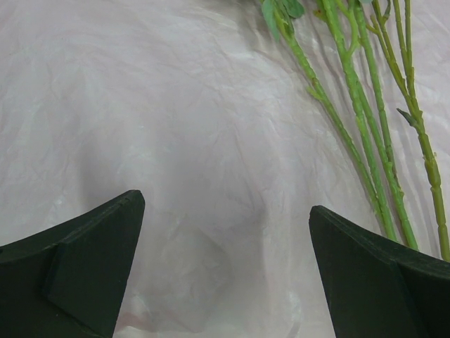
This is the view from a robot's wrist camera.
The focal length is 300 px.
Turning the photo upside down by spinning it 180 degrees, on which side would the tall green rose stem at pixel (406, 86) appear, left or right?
left
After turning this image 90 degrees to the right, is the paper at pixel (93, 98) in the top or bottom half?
top
